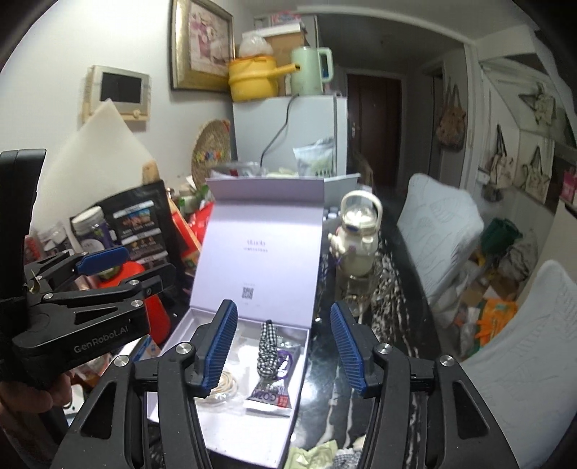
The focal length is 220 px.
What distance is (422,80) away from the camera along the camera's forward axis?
2.005 meters

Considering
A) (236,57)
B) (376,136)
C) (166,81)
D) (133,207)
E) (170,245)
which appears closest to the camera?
(133,207)

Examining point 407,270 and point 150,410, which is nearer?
point 150,410

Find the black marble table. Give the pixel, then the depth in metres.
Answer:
(325, 364), 0.331 metres

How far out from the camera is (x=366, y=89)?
276.5cm

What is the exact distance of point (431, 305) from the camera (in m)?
0.458

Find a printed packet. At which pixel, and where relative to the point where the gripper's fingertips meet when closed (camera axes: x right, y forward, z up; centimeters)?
(271,393), offset (-2.0, 13.4, -17.2)

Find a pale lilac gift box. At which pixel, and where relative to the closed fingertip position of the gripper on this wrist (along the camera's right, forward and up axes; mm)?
(260, 253), offset (-43, 256, 24)

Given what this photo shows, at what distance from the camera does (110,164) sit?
15.49 inches

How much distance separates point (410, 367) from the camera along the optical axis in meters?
0.070

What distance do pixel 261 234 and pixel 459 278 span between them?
161.7 centimetres

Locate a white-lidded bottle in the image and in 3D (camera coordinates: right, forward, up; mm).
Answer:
(357, 231), at (152, 444, 30)

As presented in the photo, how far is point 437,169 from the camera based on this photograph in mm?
2194

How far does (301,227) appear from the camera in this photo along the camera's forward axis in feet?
1.268

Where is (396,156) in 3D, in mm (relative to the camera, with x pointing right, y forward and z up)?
(1925, 3229, 1531)

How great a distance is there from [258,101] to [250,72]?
143 mm

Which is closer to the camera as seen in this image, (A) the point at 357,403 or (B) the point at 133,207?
(A) the point at 357,403

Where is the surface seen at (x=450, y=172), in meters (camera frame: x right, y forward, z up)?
(1.604, 1.620, 0.709)

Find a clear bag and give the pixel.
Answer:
(225, 382)

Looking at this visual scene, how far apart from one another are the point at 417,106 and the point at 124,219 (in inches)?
142.43

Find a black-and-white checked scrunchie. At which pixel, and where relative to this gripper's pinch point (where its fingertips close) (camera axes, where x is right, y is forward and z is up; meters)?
(268, 350), offset (-0.025, 0.167, -0.115)

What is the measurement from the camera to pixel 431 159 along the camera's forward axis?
2322mm
